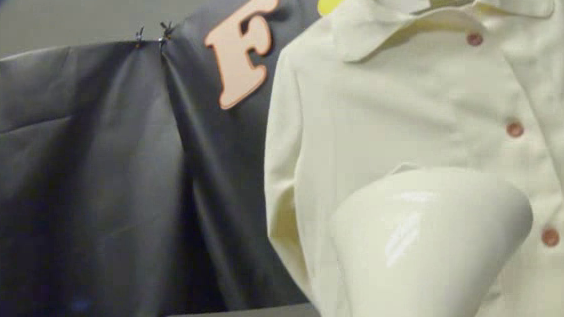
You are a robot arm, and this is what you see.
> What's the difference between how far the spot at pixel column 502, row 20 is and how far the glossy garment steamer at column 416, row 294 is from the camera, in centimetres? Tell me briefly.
By about 10 cm.
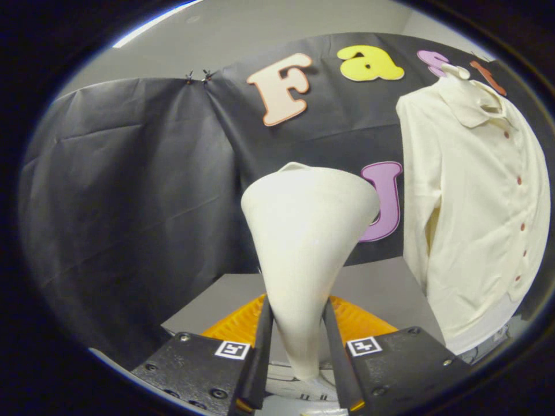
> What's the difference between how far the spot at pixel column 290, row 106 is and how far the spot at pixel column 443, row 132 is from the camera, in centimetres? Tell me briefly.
By about 40 cm.
